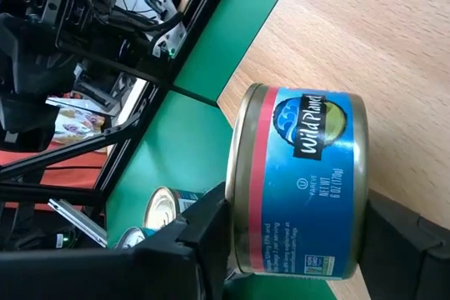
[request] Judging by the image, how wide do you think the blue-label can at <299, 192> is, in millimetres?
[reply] 44 mm
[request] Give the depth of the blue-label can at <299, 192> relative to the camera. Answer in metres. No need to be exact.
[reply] 0.08 m
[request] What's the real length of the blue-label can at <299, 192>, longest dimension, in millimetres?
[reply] 66 mm
